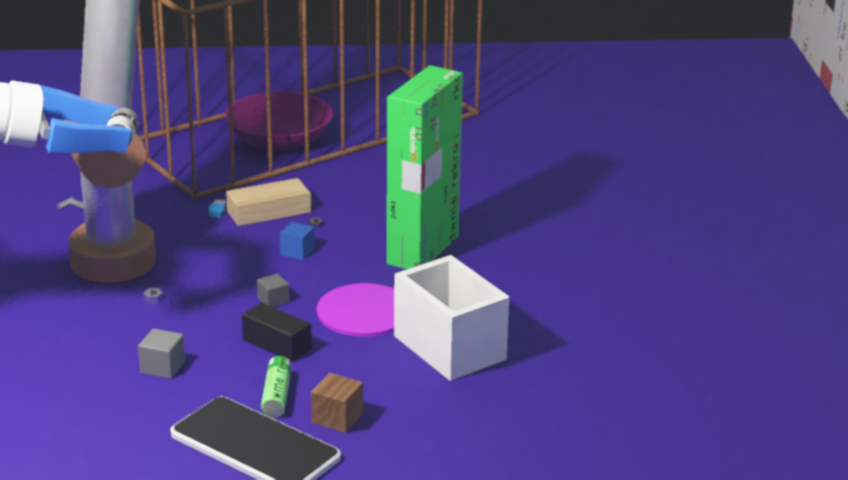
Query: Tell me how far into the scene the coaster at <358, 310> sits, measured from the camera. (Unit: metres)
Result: 1.69 m
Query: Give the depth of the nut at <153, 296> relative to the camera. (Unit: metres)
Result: 1.70 m
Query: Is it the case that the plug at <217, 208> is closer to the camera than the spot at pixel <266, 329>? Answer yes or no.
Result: No
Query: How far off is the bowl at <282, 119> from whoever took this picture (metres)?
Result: 2.06 m
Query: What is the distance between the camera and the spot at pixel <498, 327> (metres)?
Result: 1.60 m
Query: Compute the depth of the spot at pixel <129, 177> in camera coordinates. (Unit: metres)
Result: 1.69 m
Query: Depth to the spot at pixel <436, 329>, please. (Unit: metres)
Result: 1.59 m
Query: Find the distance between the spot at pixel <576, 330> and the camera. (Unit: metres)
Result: 1.67 m
